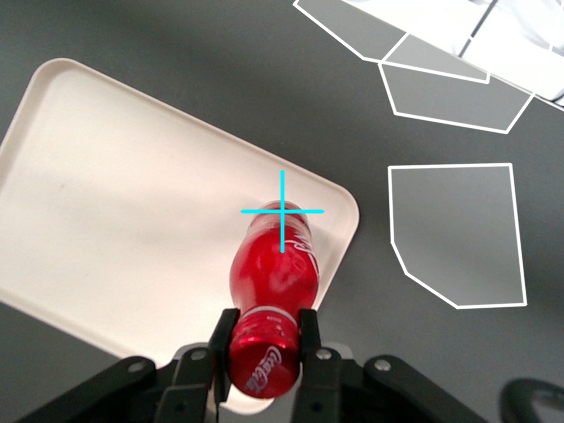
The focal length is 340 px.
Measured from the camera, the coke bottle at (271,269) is 149 millimeters away.
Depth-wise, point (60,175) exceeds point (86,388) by 270 millimeters.
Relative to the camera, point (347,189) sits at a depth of 369 millimeters.
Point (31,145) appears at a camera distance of 362 millimeters.
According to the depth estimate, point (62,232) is 364 millimeters from the camera.
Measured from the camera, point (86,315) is 367 millimeters away.
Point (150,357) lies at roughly 369 millimeters from the camera.
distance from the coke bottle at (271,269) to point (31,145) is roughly 355 millimeters
